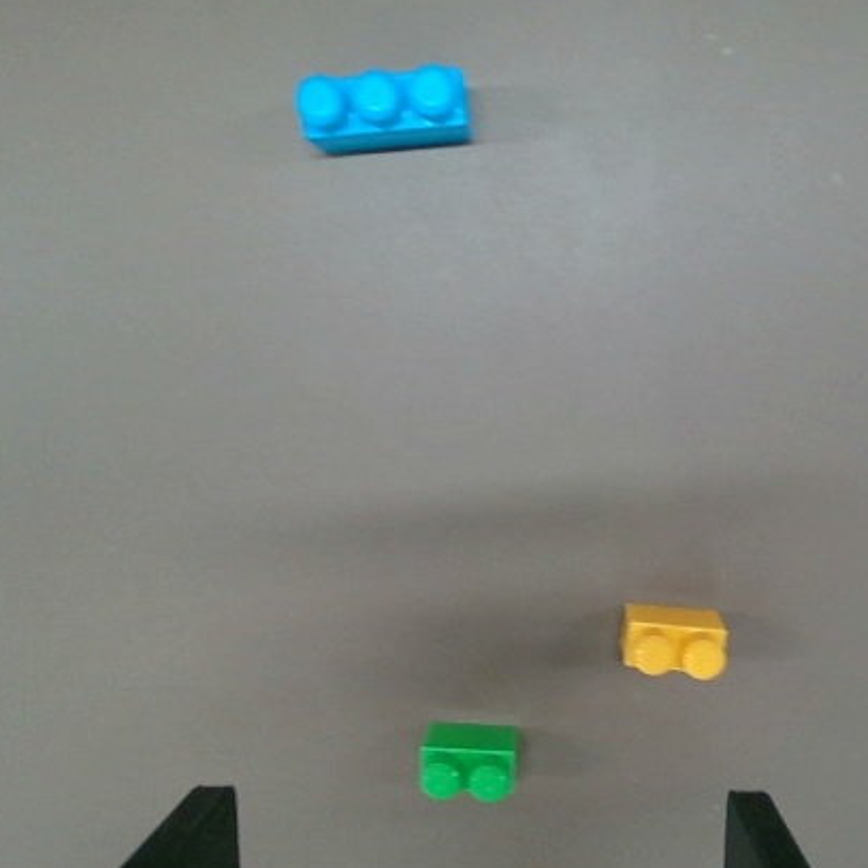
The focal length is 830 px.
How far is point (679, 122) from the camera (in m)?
0.50
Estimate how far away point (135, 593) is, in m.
0.56
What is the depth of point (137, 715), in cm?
58.5
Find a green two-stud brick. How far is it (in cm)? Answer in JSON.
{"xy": [468, 758], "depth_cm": 55.1}
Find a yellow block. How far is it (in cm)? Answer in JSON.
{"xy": [666, 640], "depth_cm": 52.1}
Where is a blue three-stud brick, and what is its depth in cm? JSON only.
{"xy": [372, 111], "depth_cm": 45.0}
